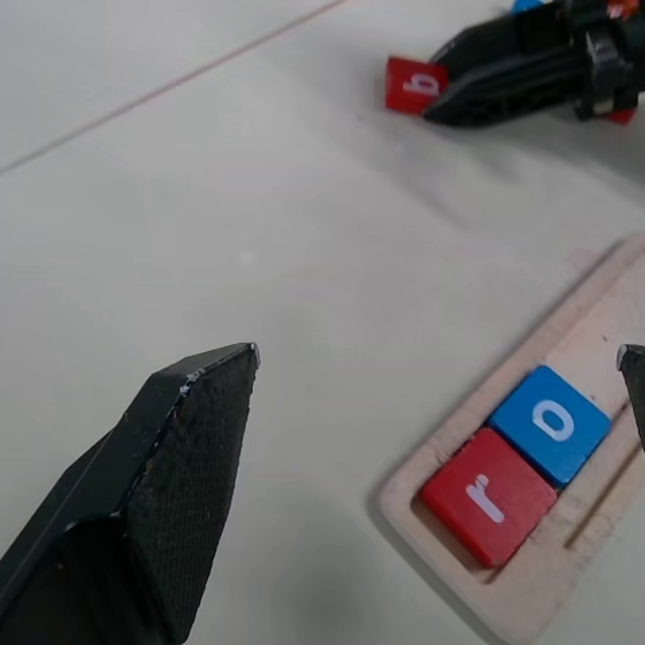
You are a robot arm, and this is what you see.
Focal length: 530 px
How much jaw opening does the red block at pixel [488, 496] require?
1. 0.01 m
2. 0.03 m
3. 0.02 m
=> 2. 0.03 m
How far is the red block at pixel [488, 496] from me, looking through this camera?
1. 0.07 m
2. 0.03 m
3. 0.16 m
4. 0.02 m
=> 3. 0.16 m
